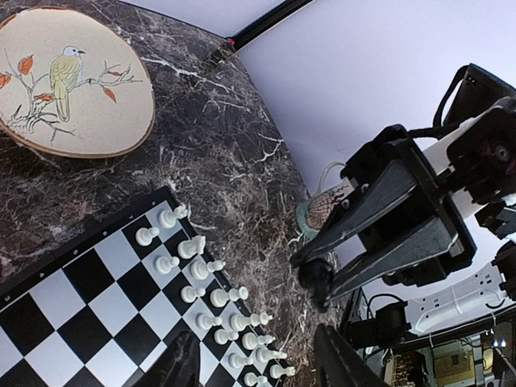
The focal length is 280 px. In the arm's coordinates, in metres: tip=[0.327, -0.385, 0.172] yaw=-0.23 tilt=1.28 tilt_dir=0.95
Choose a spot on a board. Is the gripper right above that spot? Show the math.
Board: pixel (89, 320)
Where the gripper would land: (104, 345)
Error right in the picture ≈ -0.016 m
Error up in the picture ≈ 0.016 m
Picture right, in the arm's axes = (cos(yaw), sin(yaw)) = (cos(-0.23), sin(-0.23)) = (0.974, -0.228)
Picture up, in the arm's axes = (-sin(yaw), cos(yaw)) = (0.228, 0.974)
Move = error right × picture right + error up × picture up = -0.016 × (0.974, -0.228) + 0.016 × (0.228, 0.974) = (-0.012, 0.019) m
Goal = tip + move = (0.327, -0.385) + (-0.012, 0.019) = (0.315, -0.366) m
Distance to move = √((-0.012)² + 0.019²) = 0.022 m
Lined up (within 0.02 m)? 0.022 ≥ 0.02, so no
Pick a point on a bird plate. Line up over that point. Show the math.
Bird plate: pixel (77, 96)
Where the gripper would land: (104, 345)
Error right in the picture ≈ -0.103 m
Error up in the picture ≈ 0.202 m
Picture right, in the arm's axes = (cos(yaw), sin(yaw)) = (cos(-0.23), sin(-0.23)) = (0.974, -0.228)
Picture up, in the arm's axes = (-sin(yaw), cos(yaw)) = (0.228, 0.974)
Move = error right × picture right + error up × picture up = -0.103 × (0.974, -0.228) + 0.202 × (0.228, 0.974) = (-0.054, 0.220) m
Goal = tip + move = (0.327, -0.385) + (-0.054, 0.220) = (0.273, -0.165) m
Distance to move = √((-0.054)² + 0.220²) = 0.227 m
Lined up before moving (within 0.02 m)? 0.227 ≥ 0.02, so no
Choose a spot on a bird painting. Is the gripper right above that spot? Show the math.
Bird painting: pixel (67, 66)
Where the gripper would land: (104, 345)
Error right in the picture ≈ -0.133 m
Error up in the picture ≈ 0.228 m
Picture right, in the arm's axes = (cos(yaw), sin(yaw)) = (cos(-0.23), sin(-0.23)) = (0.974, -0.228)
Picture up, in the arm's axes = (-sin(yaw), cos(yaw)) = (0.228, 0.974)
Move = error right × picture right + error up × picture up = -0.133 × (0.974, -0.228) + 0.228 × (0.228, 0.974) = (-0.078, 0.252) m
Goal = tip + move = (0.327, -0.385) + (-0.078, 0.252) = (0.249, -0.133) m
Distance to move = √((-0.078)² + 0.252²) = 0.264 m
Lined up (within 0.02 m)? 0.264 ≥ 0.02, so no
